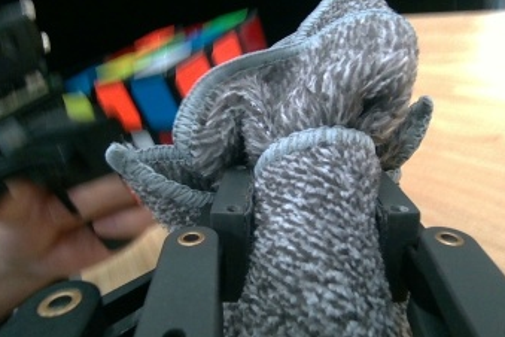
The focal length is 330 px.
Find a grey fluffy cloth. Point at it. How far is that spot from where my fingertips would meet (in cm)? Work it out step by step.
Where the fingertips would meet: at (300, 185), depth: about 11.2 cm
Grey fluffy cloth: at (298, 111), depth: about 8.9 cm
Ahead = object depth - fingertip depth = 8.9 - 11.2 = -2.3 cm
Right of the fingertips: about -0.2 cm
Down from the fingertips: about -2.2 cm
Straight-line distance = sqrt(ahead^2 + right^2 + down^2) = sqrt((-2.3)^2 + (-0.2)^2 + (-2.2)^2) = 3.2 cm
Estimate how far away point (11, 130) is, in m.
0.139
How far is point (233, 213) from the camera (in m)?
0.073
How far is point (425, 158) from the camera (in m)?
0.276
